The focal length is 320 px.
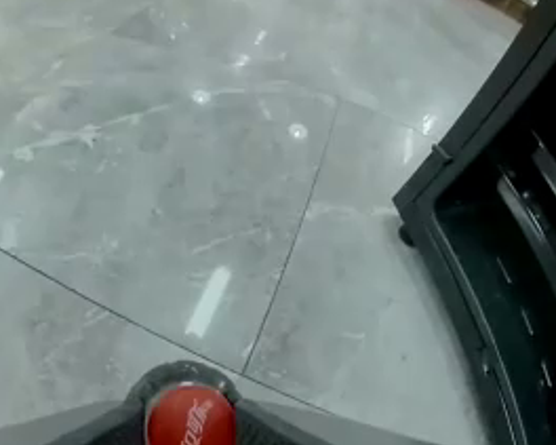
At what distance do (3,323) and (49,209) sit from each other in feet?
0.43

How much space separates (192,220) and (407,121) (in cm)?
38.7

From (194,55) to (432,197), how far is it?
0.41 metres

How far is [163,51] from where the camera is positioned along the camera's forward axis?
47.1 cm

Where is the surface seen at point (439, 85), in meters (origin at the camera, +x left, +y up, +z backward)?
(-0.331, 0.272, -0.617)

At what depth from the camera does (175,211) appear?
0.32 m

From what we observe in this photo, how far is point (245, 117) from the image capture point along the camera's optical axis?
1.377 feet

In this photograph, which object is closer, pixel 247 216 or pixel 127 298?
pixel 127 298

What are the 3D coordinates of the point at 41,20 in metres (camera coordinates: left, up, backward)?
(0.461, 0.442, -0.483)

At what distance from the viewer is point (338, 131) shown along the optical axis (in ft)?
1.46

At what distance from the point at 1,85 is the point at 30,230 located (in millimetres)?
310

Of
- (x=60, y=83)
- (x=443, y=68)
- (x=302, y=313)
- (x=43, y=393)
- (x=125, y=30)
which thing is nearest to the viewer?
(x=43, y=393)

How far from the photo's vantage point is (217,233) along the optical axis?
316 millimetres

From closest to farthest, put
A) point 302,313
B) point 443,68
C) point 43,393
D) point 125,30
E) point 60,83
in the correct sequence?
1. point 43,393
2. point 302,313
3. point 60,83
4. point 125,30
5. point 443,68

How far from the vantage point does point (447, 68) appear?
2.244 feet

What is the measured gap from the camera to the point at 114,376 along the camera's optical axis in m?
0.22

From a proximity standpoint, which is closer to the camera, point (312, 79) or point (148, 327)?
point (148, 327)

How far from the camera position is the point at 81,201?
294mm

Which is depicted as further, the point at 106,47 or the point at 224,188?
the point at 106,47

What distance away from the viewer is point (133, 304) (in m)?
0.26

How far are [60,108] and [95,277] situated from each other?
26.8 cm

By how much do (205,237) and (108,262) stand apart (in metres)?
0.10

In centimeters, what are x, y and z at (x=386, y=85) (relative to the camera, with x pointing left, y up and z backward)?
(-19.8, 24.1, -55.6)
